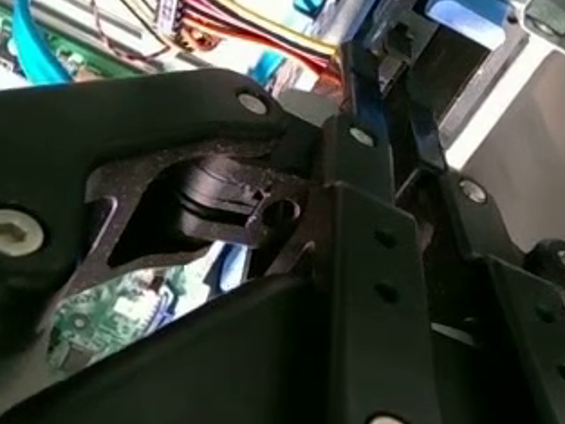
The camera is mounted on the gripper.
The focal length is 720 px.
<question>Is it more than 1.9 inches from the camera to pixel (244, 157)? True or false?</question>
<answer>true</answer>
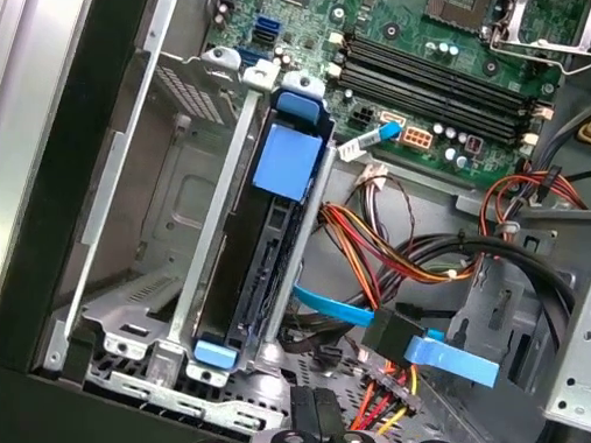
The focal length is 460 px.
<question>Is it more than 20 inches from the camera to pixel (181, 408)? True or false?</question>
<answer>false</answer>
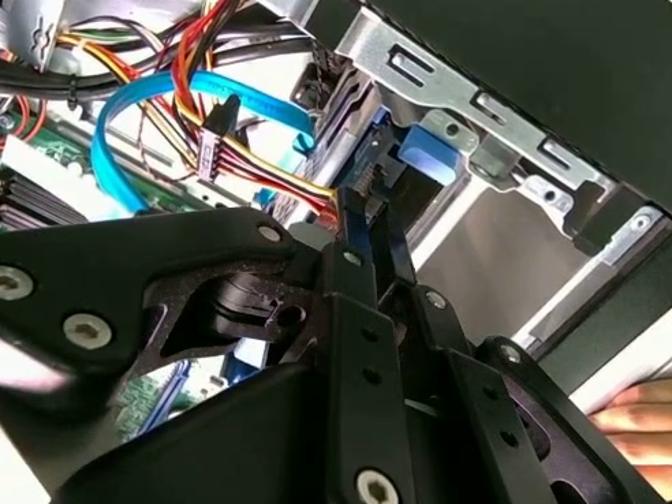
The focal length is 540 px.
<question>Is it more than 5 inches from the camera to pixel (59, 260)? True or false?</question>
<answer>false</answer>
